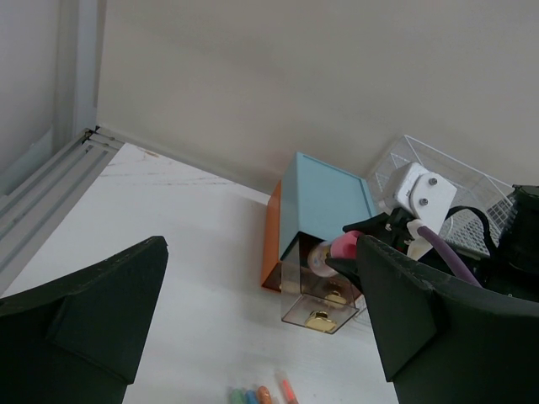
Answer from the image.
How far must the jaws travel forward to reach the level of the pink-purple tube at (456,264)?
1.9 centimeters.

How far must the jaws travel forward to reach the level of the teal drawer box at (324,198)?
28.3 centimeters.

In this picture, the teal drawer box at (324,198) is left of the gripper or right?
Right.

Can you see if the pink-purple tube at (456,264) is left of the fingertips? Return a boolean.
False

